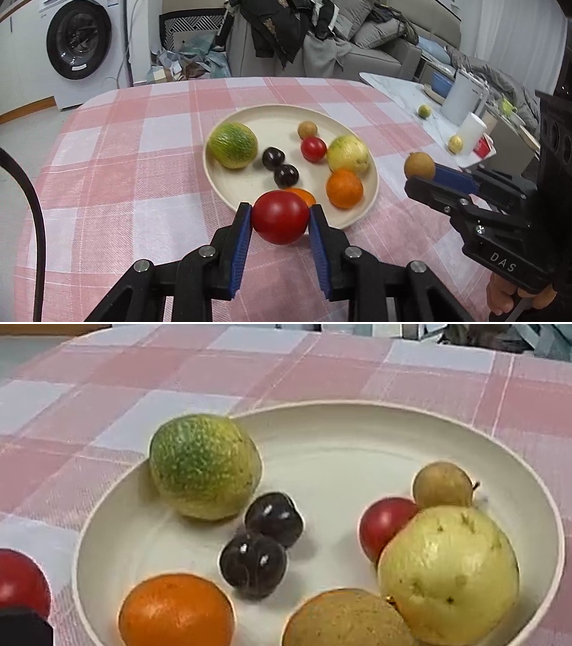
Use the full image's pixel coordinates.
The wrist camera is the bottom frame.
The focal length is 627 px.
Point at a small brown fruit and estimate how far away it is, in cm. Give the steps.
Pixel: (443, 485)
Edge pixels: (411, 485), (475, 482)
Span in pixels = √((475 - 411)² + (485 - 482)²) = 64 px
True span ≈ 2.7 cm
Depth = focal length · true span / span in pixels = 627 · 2.7 / 64 = 26.5 cm
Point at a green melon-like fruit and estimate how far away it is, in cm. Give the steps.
Pixel: (202, 467)
Edge pixels: (147, 461), (262, 473)
Span in pixels = √((262 - 147)² + (473 - 461)²) = 116 px
True span ≈ 5.1 cm
Depth = focal length · true span / span in pixels = 627 · 5.1 / 116 = 27.6 cm
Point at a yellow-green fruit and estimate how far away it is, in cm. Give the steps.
Pixel: (451, 576)
Edge pixels: (403, 528), (501, 626)
Span in pixels = √((501 - 403)² + (626 - 528)²) = 139 px
True span ≈ 4.4 cm
Depth = focal length · true span / span in pixels = 627 · 4.4 / 139 = 19.8 cm
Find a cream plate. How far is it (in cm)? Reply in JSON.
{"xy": [512, 471], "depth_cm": 26.7}
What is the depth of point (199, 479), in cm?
25.5
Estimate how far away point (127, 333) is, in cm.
50.2
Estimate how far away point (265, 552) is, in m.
0.232
